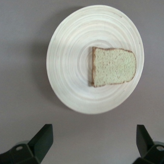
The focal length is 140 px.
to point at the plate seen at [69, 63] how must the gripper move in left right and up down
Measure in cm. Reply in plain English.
8.2 cm to the left and 8.6 cm up to line up with the plate seen at [69, 63].
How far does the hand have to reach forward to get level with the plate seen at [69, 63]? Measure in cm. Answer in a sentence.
The plate seen at [69, 63] is 23.0 cm ahead.
